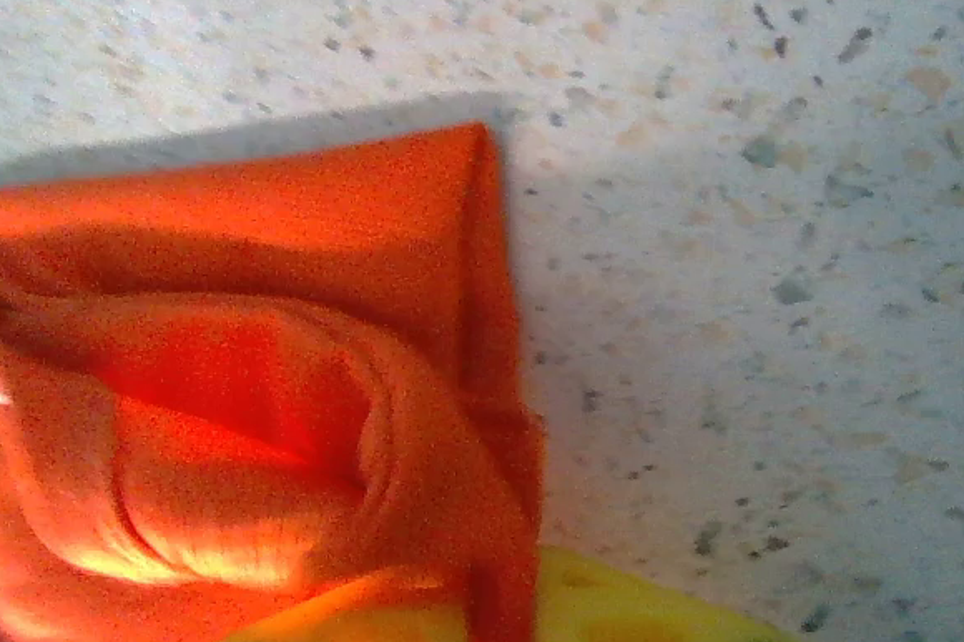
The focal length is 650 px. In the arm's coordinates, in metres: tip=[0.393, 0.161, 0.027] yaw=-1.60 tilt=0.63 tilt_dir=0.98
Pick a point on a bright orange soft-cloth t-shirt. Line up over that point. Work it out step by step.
Bright orange soft-cloth t-shirt: pixel (240, 398)
Where the gripper would land: (545, 542)
Error right in the picture ≈ -0.049 m
Error up in the picture ≈ 0.023 m
Picture right, in the arm's axes = (cos(yaw), sin(yaw)) = (cos(-1.60), sin(-1.60)) = (-0.029, -1.000)
Picture up, in the arm's axes = (-sin(yaw), cos(yaw)) = (1.000, -0.029)
Move = error right × picture right + error up × picture up = -0.049 × (-0.029, -1.000) + 0.023 × (1.000, -0.029) = (0.024, 0.048) m
Target = tip + move = (0.393, 0.161) + (0.024, 0.048) = (0.417, 0.209) m
Length of the move = √(0.024² + 0.048²) = 0.054 m
Lined up to begin with (within 0.02 m)? 0.054 ≥ 0.02, so no
